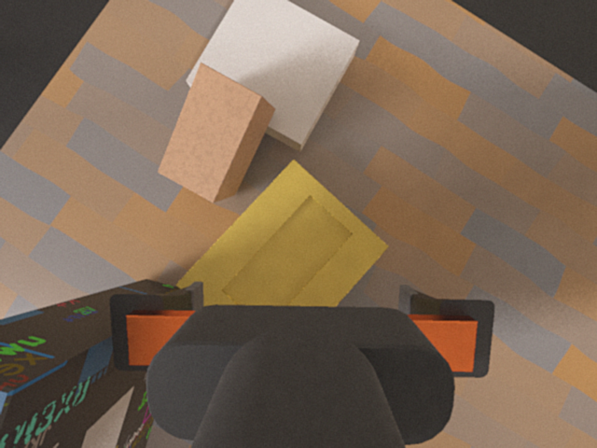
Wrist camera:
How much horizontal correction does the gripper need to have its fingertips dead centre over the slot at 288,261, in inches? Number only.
0.7
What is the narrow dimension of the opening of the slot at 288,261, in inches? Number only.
1.6
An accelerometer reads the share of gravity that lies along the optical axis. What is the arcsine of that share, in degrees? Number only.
86
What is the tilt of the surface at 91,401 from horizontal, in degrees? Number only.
90
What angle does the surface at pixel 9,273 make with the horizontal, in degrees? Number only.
0
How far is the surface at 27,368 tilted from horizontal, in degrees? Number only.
90
